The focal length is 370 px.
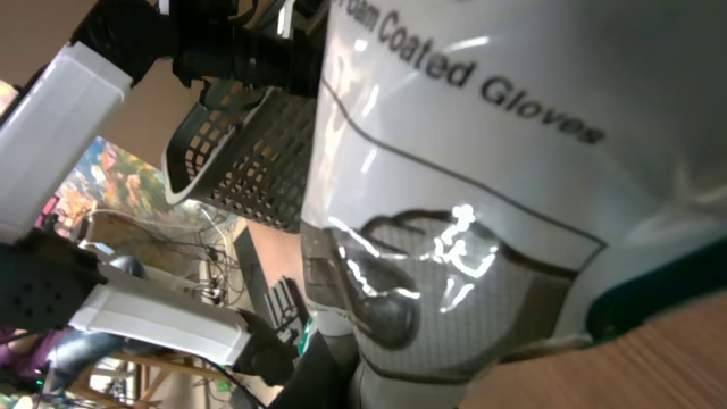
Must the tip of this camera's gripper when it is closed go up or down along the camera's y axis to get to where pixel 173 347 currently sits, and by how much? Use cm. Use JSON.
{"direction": "down", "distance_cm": 13.6}

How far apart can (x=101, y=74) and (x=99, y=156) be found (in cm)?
230.7

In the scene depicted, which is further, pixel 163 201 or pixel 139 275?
pixel 163 201

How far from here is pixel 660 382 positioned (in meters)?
0.340

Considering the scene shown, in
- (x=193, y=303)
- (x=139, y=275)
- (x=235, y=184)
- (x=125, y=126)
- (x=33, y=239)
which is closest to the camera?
(x=33, y=239)

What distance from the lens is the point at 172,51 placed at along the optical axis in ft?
1.151

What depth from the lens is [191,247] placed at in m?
2.608

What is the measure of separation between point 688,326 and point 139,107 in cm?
95.2

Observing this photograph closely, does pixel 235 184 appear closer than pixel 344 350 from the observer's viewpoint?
No

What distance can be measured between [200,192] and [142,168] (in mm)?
2059

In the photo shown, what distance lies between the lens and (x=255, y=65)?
390mm

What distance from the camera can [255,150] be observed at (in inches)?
22.76

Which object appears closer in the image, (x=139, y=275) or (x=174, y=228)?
(x=139, y=275)

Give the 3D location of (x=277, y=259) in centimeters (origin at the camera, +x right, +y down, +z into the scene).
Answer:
(-18.2, 12.4, 81.3)

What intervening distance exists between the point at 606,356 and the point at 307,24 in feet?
1.567

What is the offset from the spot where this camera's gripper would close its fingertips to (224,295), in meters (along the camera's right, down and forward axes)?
(-0.813, 0.520, 2.106)

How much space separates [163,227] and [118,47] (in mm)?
2514

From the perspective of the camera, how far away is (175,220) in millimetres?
2552

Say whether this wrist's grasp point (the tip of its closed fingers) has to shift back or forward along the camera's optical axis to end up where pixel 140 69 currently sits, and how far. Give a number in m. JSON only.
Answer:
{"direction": "forward", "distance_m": 0.245}

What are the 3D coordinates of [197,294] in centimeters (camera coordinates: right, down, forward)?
(-107.9, 60.6, 242.9)

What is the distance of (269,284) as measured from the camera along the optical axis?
0.788 m

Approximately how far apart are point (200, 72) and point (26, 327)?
28.9cm

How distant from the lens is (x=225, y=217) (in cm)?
257.2

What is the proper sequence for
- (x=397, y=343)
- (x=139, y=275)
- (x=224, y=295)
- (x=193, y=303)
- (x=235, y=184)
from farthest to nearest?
1. (x=224, y=295)
2. (x=139, y=275)
3. (x=235, y=184)
4. (x=193, y=303)
5. (x=397, y=343)

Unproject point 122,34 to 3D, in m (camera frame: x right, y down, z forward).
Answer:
(-0.213, -0.151, 0.327)

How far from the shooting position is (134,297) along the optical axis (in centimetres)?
39.4

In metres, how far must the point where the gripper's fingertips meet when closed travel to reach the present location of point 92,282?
0.377
